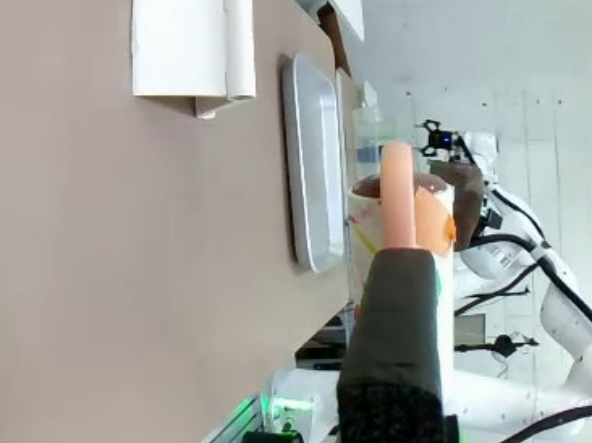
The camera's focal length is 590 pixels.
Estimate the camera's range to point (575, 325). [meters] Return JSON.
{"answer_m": 1.117}
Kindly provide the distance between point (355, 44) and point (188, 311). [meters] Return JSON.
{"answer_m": 3.786}
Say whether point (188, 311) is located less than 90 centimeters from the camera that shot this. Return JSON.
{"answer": true}
